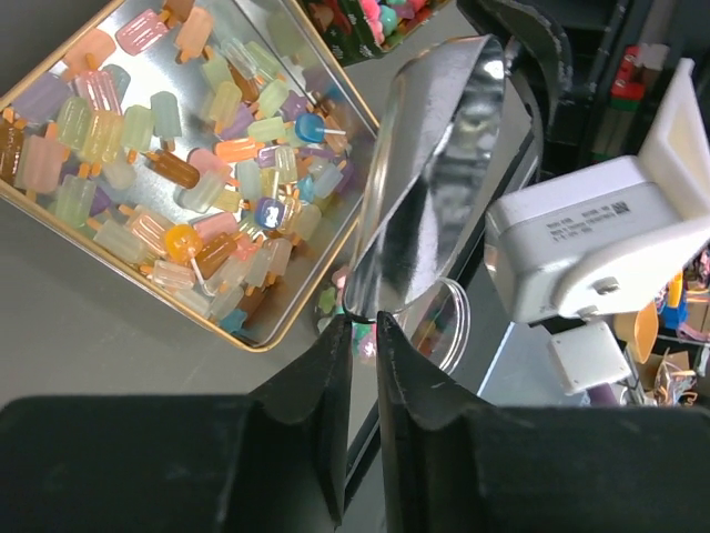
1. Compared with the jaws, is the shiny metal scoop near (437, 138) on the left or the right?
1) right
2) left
1
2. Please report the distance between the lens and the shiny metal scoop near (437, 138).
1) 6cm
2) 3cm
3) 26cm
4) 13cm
4
